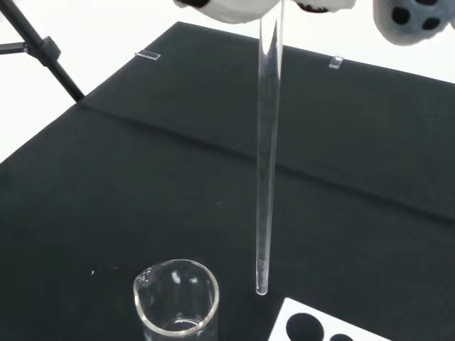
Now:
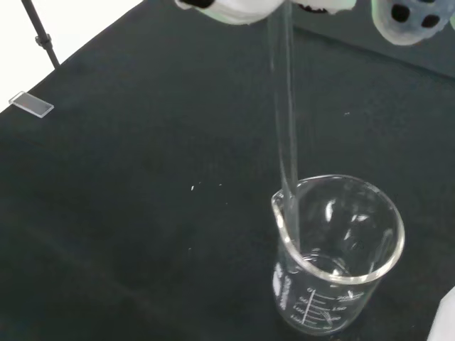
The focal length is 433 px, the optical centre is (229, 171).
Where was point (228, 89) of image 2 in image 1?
[127, 188]
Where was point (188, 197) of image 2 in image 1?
[88, 280]
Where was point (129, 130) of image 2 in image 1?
[42, 227]
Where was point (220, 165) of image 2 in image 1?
[116, 251]
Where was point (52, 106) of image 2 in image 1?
out of view
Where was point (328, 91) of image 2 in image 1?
[204, 186]
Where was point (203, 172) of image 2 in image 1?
[102, 259]
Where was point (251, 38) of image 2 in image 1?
[148, 145]
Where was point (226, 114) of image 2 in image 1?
[124, 208]
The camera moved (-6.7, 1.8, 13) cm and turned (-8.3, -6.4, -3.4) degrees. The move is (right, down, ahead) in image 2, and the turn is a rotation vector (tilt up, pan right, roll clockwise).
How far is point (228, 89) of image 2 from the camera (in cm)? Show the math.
In image 1: (127, 188)
Lens distortion: small
Without the rotation = (127, 188) rotated by (8.3, 6.4, 3.4) degrees = (178, 121)
Shift in x = 178 - 228 = -50 px
Pixels from centre = 178 - 229 = -51 px
Depth = (focal length · move right - pixels from centre · move ahead) / shift = (433 · (-6.7) - (-51) · 13) / (-50) = (-2901.1 - (-663)) / (-50) = -2238.1 / (-50) = 44.8 cm
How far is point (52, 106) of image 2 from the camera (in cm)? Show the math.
In image 1: out of view, so can't triangulate
Depth ≈ 43.7 cm
